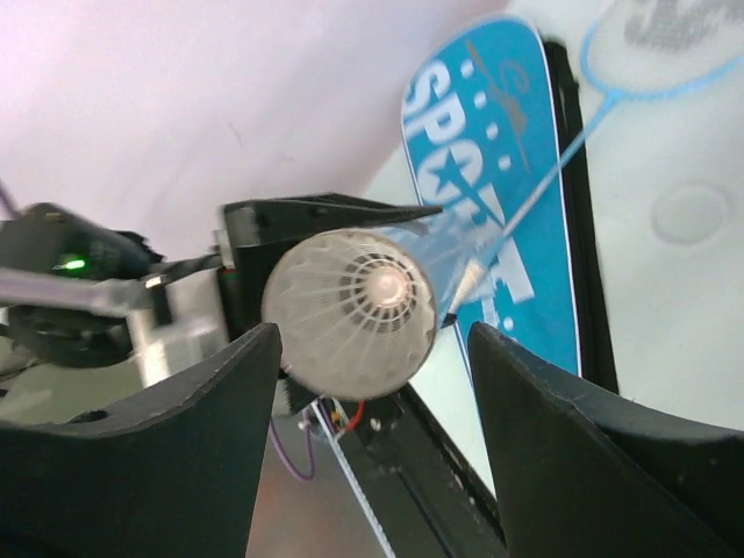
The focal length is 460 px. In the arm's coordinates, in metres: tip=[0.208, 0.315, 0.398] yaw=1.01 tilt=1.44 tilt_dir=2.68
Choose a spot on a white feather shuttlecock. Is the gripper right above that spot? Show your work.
White feather shuttlecock: at (355, 312)
Going straight down, the gripper lands at: (417, 354)
Gap right in the picture ≈ -0.025 m
Gap up in the picture ≈ 0.022 m
Picture right, in the arm's axes = (cos(yaw), sin(yaw)) = (cos(1.01), sin(1.01)) = (0.532, 0.847)
Picture up, in the arm's axes = (-sin(yaw), cos(yaw)) = (-0.847, 0.532)
Move = gap right · picture right + gap up · picture up = -0.025 · (0.532, 0.847) + 0.022 · (-0.847, 0.532) = (-0.032, -0.009) m
New position = tip + move = (0.208, 0.315) + (-0.032, -0.009) = (0.176, 0.306) m
Distance to move = √((-0.032)² + (-0.009)²) = 0.033 m
Lined up (within 0.02 m)? 0.033 ≥ 0.02, so no
